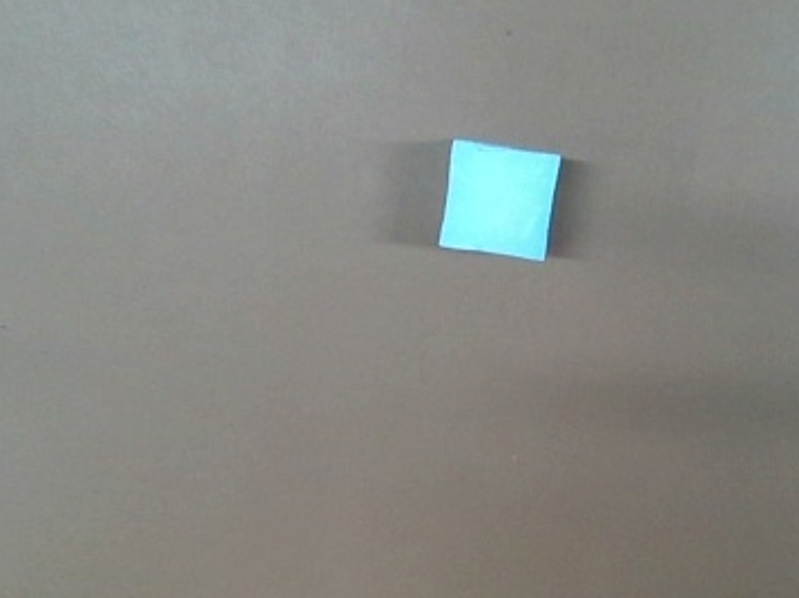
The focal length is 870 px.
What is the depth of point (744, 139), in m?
0.53
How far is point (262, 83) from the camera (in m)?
0.53
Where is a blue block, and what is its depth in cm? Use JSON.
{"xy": [503, 188], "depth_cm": 48.1}
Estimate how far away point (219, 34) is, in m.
0.52
